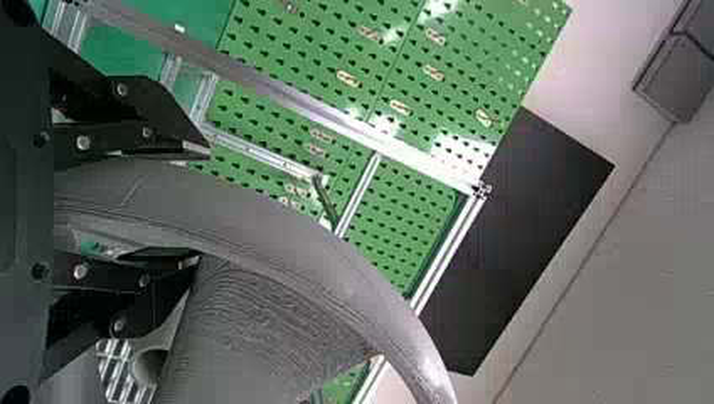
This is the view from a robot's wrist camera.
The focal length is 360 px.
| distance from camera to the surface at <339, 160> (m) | 1.23 |
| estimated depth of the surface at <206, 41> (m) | 0.91 |
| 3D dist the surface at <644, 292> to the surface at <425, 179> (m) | 1.17 |
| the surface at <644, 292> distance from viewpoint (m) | 1.60 |
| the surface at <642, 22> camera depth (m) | 1.48 |
